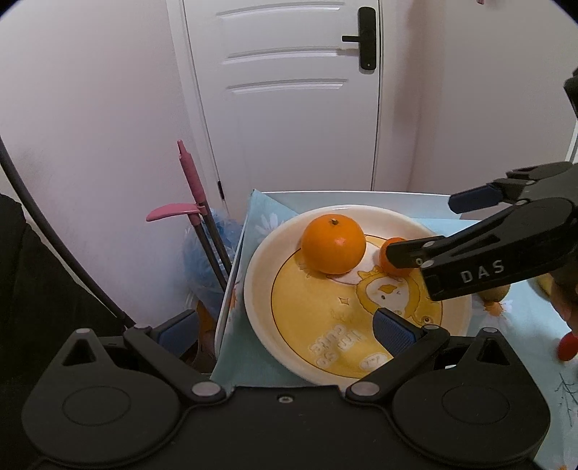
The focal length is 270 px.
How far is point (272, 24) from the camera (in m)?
0.76
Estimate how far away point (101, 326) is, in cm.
36.1
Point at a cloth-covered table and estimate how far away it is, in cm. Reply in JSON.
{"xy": [253, 358], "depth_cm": 20.1}
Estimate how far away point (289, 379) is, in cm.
19.5
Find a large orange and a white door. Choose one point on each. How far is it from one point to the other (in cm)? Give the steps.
Large orange: pixel (333, 244), depth ~ 23.1 cm
White door: pixel (289, 109), depth ~ 102.1 cm
Gap across the image ~ 58.5 cm
Depth gap = 102.1 - 23.1 = 79.0 cm
Distance = sqrt(gap across the image**2 + depth gap**2) = sqrt(58.5**2 + 79.0**2) = 98.3 cm
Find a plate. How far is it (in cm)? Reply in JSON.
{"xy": [260, 275], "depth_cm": 23.9}
